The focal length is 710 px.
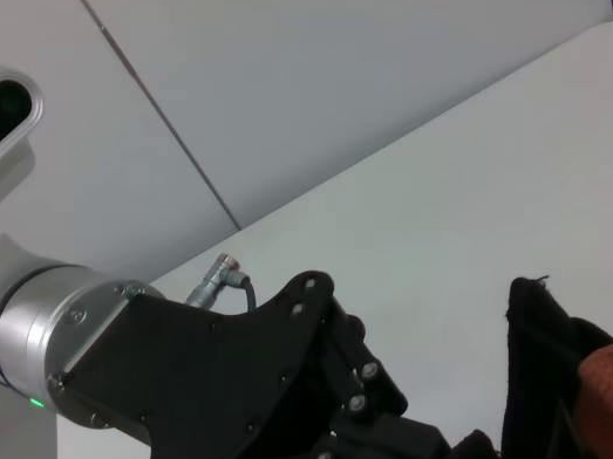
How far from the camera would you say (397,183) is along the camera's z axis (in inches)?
24.37

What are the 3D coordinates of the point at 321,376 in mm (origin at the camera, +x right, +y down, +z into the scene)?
(4, 34, 163)

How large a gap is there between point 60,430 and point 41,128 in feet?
0.79

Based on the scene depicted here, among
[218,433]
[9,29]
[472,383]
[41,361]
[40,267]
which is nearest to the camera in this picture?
[218,433]

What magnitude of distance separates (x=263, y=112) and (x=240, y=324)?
0.45 meters

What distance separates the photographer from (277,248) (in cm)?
62.1

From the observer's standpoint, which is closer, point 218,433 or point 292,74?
point 218,433

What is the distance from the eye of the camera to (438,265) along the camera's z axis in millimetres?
528

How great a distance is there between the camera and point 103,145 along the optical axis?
584mm

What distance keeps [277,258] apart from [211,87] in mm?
154

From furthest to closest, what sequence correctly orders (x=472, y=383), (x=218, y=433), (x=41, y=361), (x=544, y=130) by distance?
1. (x=544, y=130)
2. (x=472, y=383)
3. (x=41, y=361)
4. (x=218, y=433)

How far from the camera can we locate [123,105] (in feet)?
1.87

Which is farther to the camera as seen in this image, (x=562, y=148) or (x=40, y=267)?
(x=562, y=148)

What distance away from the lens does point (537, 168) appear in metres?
0.56

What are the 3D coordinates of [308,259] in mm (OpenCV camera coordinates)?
(2, 25, 595)

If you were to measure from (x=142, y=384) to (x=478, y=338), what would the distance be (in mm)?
319

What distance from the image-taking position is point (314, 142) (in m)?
0.65

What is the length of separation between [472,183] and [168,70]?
0.26 metres

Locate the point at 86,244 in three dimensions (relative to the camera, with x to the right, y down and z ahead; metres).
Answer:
(-0.195, 0.013, 0.631)

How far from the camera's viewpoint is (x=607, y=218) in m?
0.50

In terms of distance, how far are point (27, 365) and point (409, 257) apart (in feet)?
1.17

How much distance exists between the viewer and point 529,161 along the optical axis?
0.57 m

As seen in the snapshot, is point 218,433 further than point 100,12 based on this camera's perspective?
No
